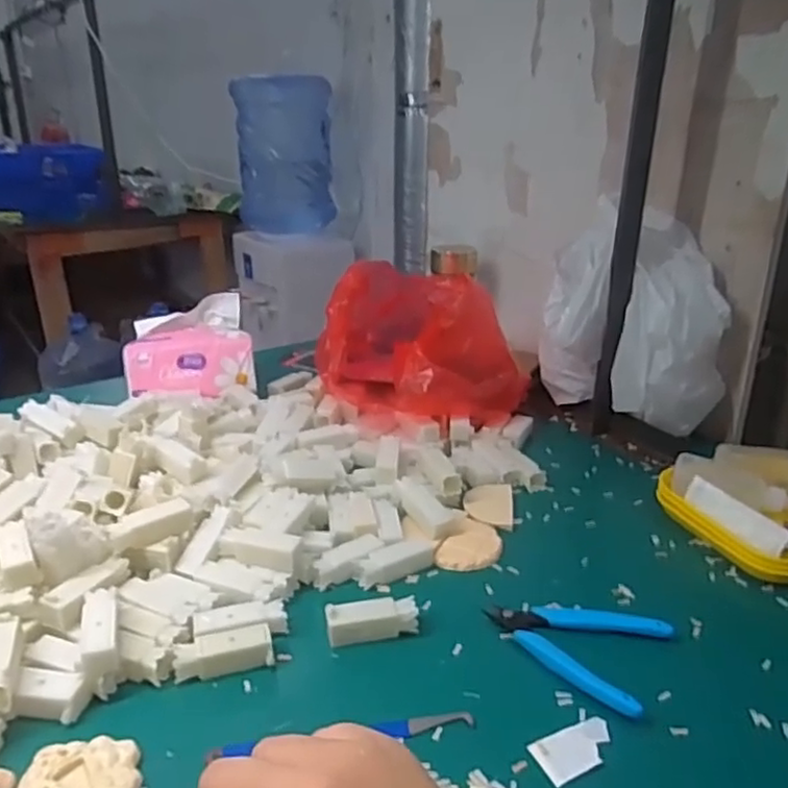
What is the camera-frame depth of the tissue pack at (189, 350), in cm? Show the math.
Opposite edges: (122, 351), (253, 351)
Real size parallel to the image plane: about 15.5 cm
Apparent size = 253 - 122 = 131 px
Focal length: about 700 px
Depth = focal length * real size / apparent size = 700 * 15.5 / 131 = 82.8 cm
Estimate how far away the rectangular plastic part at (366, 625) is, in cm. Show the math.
Opposite edges: (326, 626), (419, 614)
Real size parallel to the image plane: about 6.4 cm
Apparent size = sqrt((419 - 326)^2 + (626 - 614)^2) = 94 px
Depth = focal length * real size / apparent size = 700 * 6.4 / 94 = 47.7 cm
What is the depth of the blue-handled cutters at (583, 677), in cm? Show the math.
Opposite edges: (486, 611), (674, 635)
Real size parallel to the image plane: about 12.6 cm
Apparent size = sqrt((674 - 486)^2 + (635 - 611)^2) = 190 px
Depth = focal length * real size / apparent size = 700 * 12.6 / 190 = 46.4 cm
